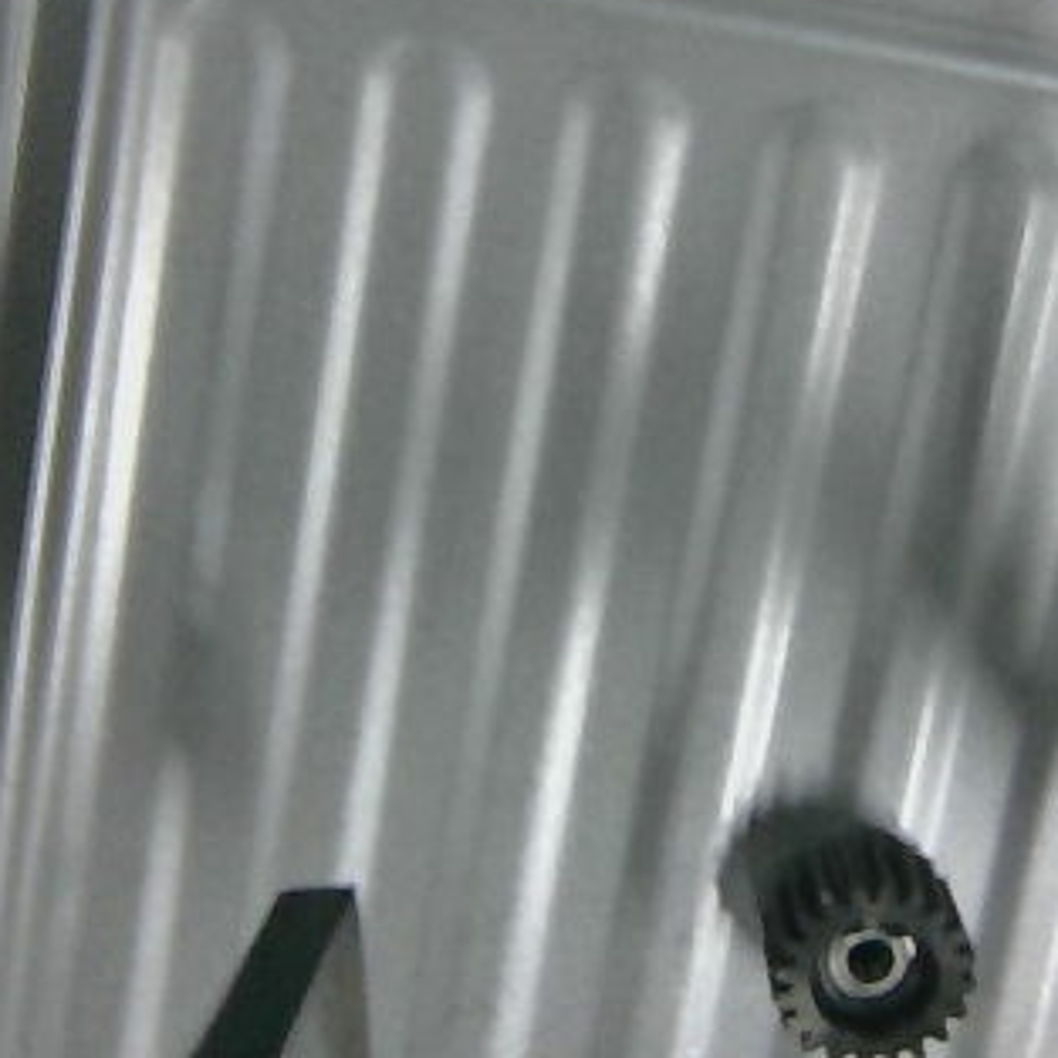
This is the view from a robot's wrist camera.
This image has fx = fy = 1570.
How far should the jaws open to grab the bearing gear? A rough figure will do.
2 cm.
